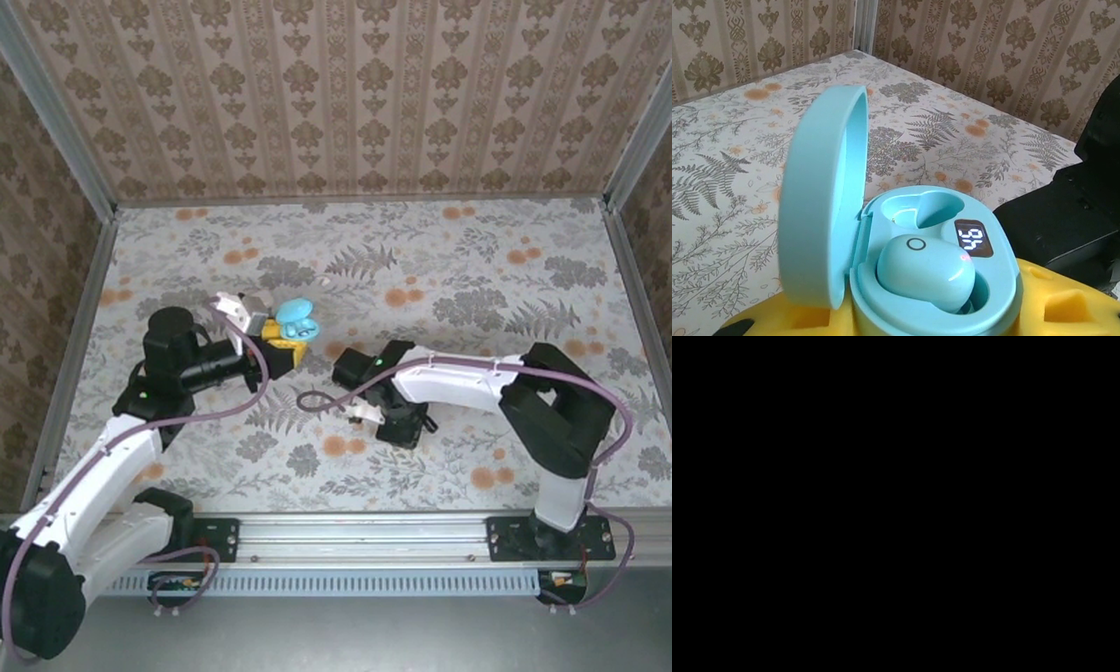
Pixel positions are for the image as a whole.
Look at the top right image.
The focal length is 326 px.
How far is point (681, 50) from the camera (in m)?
0.51
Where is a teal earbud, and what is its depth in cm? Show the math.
Pixel: (926, 272)
Edge pixels: (880, 254), (973, 285)
Apparent size = sqrt((973 - 880)^2 + (285 - 254)^2) = 98 px
Physical size ≈ 2.1 cm
Depth = focal length * physical size / apparent size = 326 * 2.1 / 98 = 7.0 cm
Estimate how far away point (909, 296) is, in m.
0.06
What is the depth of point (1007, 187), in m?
0.52
